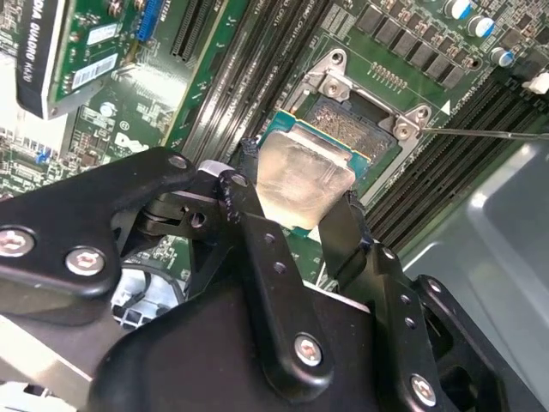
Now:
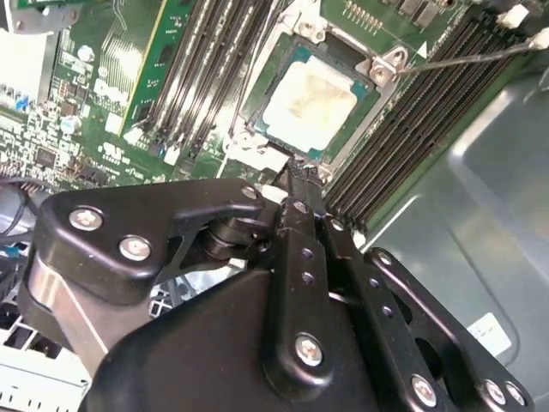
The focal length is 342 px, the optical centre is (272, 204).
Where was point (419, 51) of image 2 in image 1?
[442, 109]
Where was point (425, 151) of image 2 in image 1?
[445, 201]
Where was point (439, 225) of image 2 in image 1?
[460, 278]
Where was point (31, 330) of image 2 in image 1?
hidden
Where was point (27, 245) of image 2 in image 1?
hidden
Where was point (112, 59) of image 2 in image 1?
[135, 114]
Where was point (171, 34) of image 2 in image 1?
[197, 98]
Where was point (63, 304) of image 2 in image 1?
on the gripper
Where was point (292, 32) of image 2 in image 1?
[317, 91]
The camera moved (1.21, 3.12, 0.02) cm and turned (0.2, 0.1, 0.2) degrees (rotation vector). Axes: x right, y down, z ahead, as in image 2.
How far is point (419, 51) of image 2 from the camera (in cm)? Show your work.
In image 1: (442, 109)
Lens distortion: small
With the camera's turn undone = (442, 109) rotated by (-0.2, -0.1, -0.2) degrees = (441, 110)
Shift in y = 110 - 51 = 59 px
Pixels from centre = 110 - 204 = -94 px
Depth = (focal length · move down - pixels from centre · move ahead) / shift = (342 · 3.12 - (-94) · 0.02) / 59 = (1067.04 - (-1.88)) / 59 = 1068.92 / 59 = 18.1 cm
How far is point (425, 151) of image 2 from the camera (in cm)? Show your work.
In image 1: (445, 201)
Lens distortion: small
With the camera's turn undone = (445, 201) rotated by (-0.2, -0.1, -0.2) degrees = (444, 202)
Shift in y = 202 - 151 = 51 px
Pixels from centre = 202 - 204 = -2 px
Depth = (focal length · move down - pixels from centre · move ahead) / shift = (342 · 3.12 - (-2) · 0.02) / 51 = (1067.04 - (-0.04)) / 51 = 1067.08 / 51 = 20.9 cm
